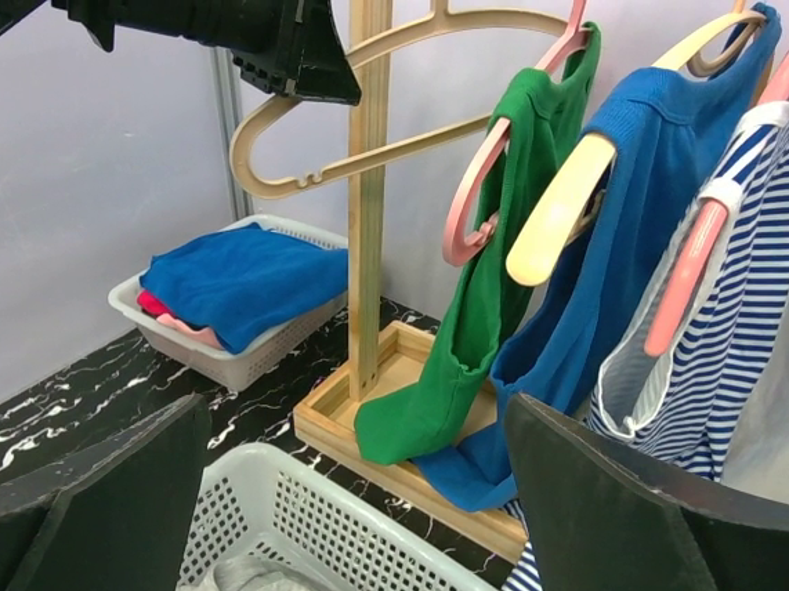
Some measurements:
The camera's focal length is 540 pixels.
Operator: The blue-and-white striped garment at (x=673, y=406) sideways from the fingers: how far? Answer in cm. No need to be exact. Reply in plain English.
Robot: The TCP must translate sideways to align with the blue-and-white striped garment, by 21 centimetres to the right.
Operator: What is the forward (approach-axis) distance from the jaw tips to the blue-and-white striped garment? Answer in cm. No need to be exact. Reply in plain English.
Robot: The axial distance from the jaws to the blue-and-white striped garment is 11 centimetres.
